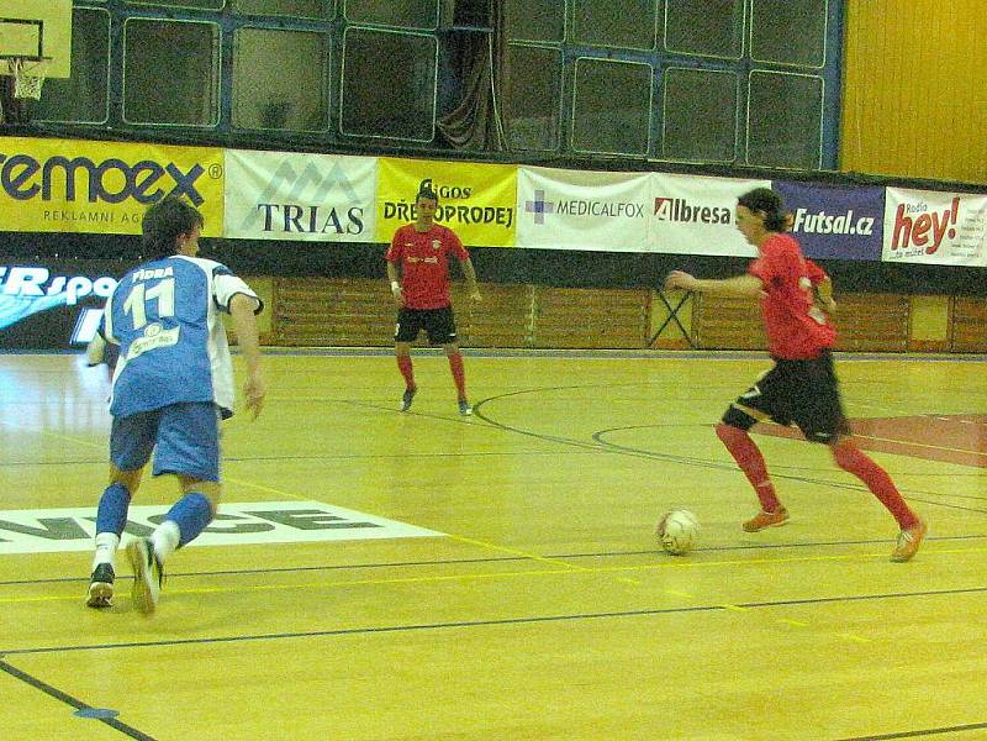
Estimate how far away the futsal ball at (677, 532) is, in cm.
786.7
